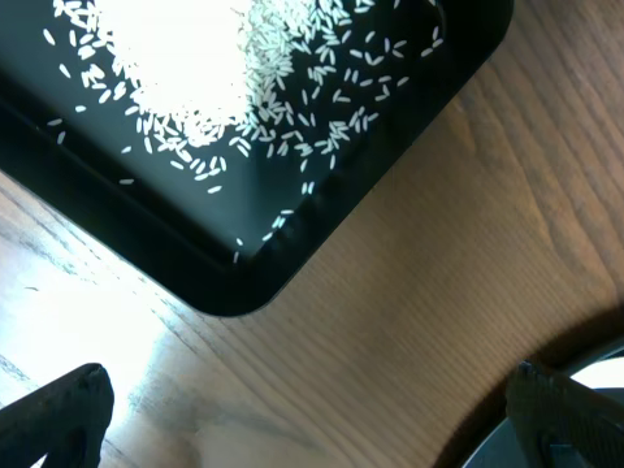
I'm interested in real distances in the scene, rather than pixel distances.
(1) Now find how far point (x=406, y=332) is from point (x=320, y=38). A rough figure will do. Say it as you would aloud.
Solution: sixteen centimetres
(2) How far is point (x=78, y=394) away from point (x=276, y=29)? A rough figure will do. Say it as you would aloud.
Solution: seventeen centimetres
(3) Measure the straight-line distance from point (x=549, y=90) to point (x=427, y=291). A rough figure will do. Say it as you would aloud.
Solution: twelve centimetres
